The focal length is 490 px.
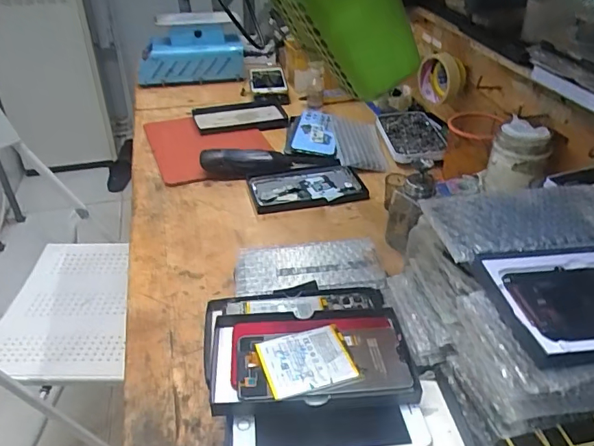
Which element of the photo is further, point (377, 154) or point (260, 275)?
point (377, 154)

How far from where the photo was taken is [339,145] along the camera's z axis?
2.799 feet

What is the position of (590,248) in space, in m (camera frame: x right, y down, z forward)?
(0.237, 0.020, 0.394)

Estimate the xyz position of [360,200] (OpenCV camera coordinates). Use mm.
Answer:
(96, -35, 737)

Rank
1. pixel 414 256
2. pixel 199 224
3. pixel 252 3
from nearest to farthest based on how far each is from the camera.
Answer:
pixel 414 256
pixel 199 224
pixel 252 3

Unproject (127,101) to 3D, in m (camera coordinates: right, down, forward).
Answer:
(-0.764, -0.548, 2.189)

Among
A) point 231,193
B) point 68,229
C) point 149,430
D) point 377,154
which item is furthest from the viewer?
point 68,229

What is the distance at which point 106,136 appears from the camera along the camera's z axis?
209.3cm

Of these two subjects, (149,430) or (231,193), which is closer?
(149,430)

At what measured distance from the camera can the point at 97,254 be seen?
1027 millimetres

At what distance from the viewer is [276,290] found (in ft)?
1.75

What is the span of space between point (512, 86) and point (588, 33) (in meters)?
0.20

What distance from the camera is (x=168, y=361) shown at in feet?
1.60

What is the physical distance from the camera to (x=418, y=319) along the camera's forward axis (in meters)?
0.46

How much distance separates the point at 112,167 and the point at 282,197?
1428 mm

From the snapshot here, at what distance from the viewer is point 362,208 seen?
725 millimetres

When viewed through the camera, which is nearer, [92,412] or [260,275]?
[260,275]

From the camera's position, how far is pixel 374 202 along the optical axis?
2.413 ft

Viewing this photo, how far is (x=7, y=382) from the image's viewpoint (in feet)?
2.50

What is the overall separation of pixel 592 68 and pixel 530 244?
22.5 centimetres

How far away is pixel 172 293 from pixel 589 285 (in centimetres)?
41.8

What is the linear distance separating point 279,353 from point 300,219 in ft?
0.96

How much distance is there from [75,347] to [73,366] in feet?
0.16
